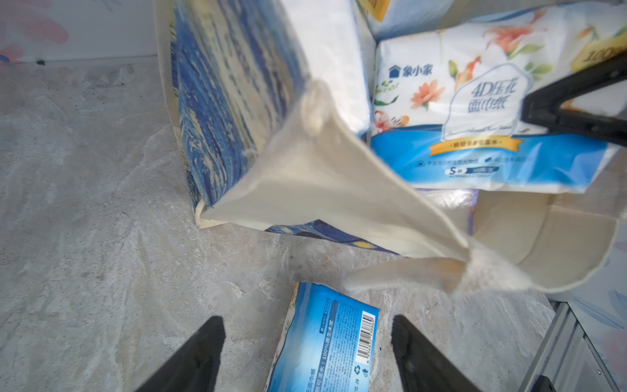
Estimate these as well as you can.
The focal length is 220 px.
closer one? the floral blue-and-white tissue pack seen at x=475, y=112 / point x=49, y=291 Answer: The floral blue-and-white tissue pack seen at x=475, y=112, by the look of it.
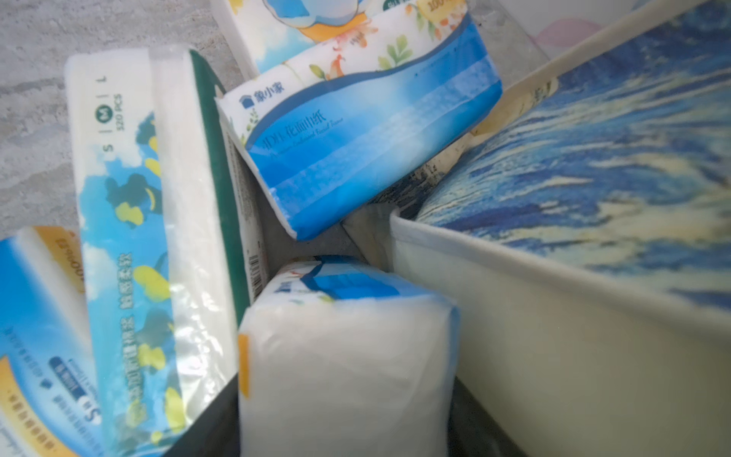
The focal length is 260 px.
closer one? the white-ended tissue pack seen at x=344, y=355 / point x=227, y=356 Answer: The white-ended tissue pack seen at x=344, y=355, by the look of it.
